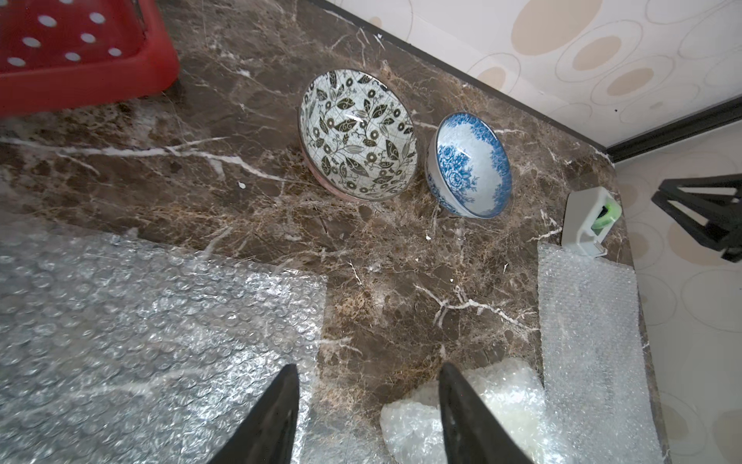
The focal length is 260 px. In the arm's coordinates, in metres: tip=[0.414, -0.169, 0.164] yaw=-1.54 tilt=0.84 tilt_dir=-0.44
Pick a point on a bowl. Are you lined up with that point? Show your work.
Bowl: pixel (356, 131)
Spot straight below the gripper: (290, 337)
Gap right in the image ~ 0.053 m
Gap up in the image ~ 0.190 m
Image right, in the arm's axes = (cos(yaw), sin(yaw)) = (cos(-1.54), sin(-1.54)) = (0.031, -1.000)
Image up, in the arm's axes = (-sin(yaw), cos(yaw)) = (1.000, 0.031)
Move = gap right * image right + gap up * image up = 0.053 * (0.031, -1.000) + 0.190 * (1.000, 0.031) = (0.192, -0.047) m
Goal = tip + move = (0.414, -0.169) + (0.192, -0.047) = (0.606, -0.216) m
Distance to move = sqrt(0.192**2 + (-0.047)**2) = 0.198 m
Lined up (within 0.02 m)? 0.198 >= 0.02, so no
